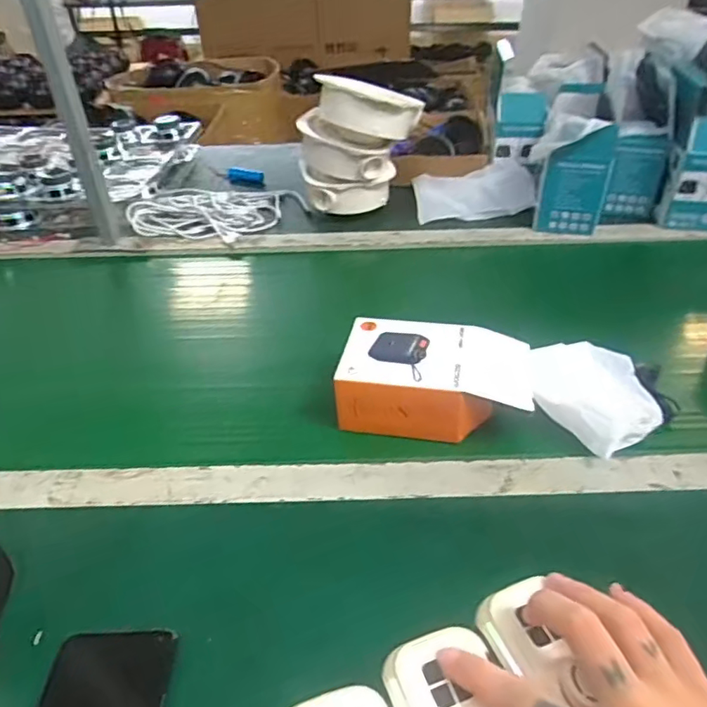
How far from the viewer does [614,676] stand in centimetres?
22.6

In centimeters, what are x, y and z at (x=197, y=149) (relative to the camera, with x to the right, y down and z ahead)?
(-30.8, -40.2, 111.3)

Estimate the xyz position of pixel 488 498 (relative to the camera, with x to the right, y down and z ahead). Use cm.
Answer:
(10.9, 11.8, 45.4)

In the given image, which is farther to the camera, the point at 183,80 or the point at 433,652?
the point at 183,80

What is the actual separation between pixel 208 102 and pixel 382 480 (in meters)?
1.574

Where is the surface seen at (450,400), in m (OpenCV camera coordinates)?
(0.082, 0.040, 0.478)

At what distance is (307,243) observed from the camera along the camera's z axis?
820 millimetres

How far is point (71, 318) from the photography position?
0.790m

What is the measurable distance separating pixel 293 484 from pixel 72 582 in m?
0.173

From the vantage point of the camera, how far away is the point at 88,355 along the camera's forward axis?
2.604 feet

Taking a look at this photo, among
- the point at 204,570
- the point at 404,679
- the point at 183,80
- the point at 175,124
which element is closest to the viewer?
the point at 404,679

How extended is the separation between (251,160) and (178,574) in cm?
88.8

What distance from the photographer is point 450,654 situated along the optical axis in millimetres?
263

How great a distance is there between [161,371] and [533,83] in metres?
0.802

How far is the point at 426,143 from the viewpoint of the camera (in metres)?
1.028

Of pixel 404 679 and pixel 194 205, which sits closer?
pixel 404 679

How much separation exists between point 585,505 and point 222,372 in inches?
21.67

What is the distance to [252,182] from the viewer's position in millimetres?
1018

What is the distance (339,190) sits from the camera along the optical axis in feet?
2.698

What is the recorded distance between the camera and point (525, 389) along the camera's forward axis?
48.3 cm

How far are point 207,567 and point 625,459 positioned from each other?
35.2cm

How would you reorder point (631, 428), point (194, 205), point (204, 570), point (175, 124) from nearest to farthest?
point (204, 570) → point (631, 428) → point (194, 205) → point (175, 124)
